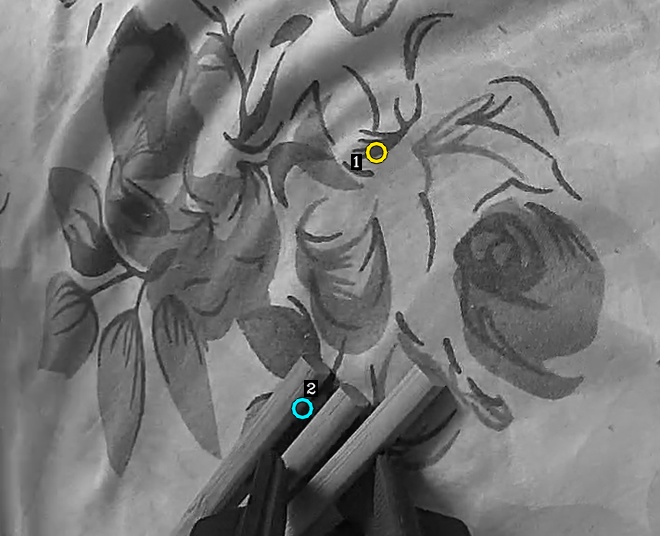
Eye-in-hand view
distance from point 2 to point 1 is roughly 6 cm
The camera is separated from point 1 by 12 cm.
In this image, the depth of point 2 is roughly 13 cm.
